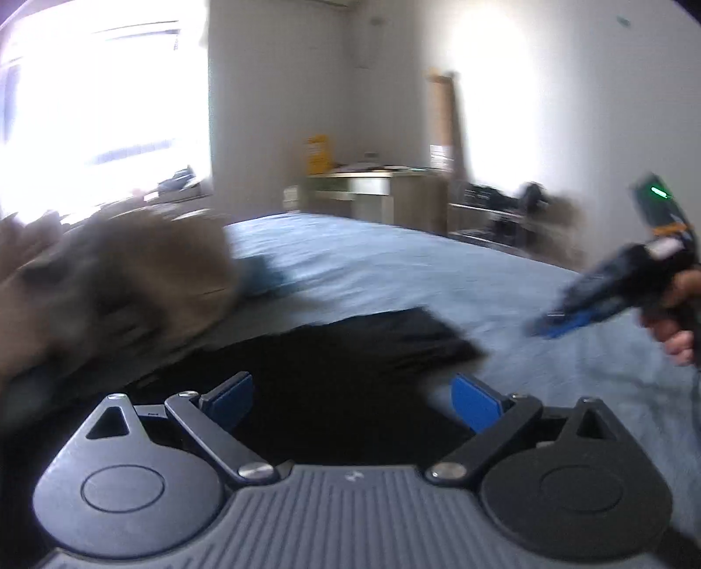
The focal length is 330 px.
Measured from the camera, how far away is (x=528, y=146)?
1464 mm

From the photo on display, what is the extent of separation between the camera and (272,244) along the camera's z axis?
933mm

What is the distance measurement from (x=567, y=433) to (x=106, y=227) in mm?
504

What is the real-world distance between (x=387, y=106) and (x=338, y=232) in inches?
65.13

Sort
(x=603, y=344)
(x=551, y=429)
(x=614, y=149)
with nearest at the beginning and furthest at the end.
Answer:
(x=551, y=429)
(x=603, y=344)
(x=614, y=149)

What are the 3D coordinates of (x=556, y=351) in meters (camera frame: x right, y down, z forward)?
(0.245, 0.064, 0.342)

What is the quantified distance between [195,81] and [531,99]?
2.173m

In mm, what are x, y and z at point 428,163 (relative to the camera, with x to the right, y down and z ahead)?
(489, -908, 2017)

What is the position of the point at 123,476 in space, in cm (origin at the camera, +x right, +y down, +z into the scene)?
(-4.9, 3.8, 4.8)

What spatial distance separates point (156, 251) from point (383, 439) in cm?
36.3

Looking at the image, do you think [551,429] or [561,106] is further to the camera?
[561,106]

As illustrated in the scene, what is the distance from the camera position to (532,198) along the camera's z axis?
1377 mm

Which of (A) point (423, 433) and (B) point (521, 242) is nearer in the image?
(A) point (423, 433)

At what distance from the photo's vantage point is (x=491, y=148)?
5.364ft

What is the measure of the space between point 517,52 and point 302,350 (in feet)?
6.429

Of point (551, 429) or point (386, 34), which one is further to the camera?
point (386, 34)

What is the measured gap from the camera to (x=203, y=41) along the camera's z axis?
61.14 inches

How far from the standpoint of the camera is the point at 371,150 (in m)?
2.348

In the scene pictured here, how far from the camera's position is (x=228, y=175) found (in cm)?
197.5

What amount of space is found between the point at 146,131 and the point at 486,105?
222.2 centimetres

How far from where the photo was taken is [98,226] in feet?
1.126

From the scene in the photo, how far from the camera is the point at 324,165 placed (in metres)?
2.119

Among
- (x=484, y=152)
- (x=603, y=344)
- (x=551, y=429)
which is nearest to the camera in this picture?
(x=551, y=429)
